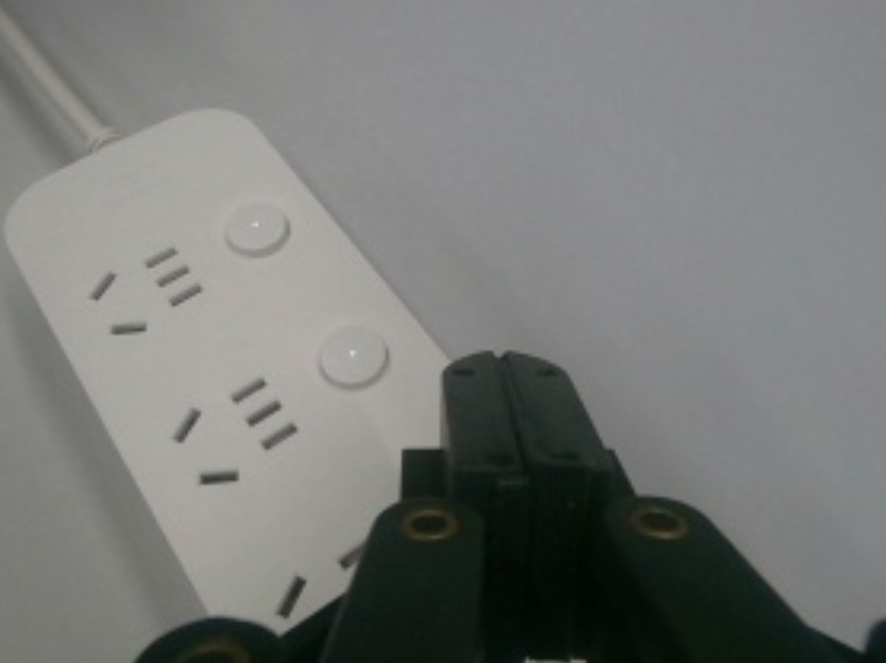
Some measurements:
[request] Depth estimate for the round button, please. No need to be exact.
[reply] The camera is 6 in from the round button.
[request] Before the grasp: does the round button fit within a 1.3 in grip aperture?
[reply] Yes
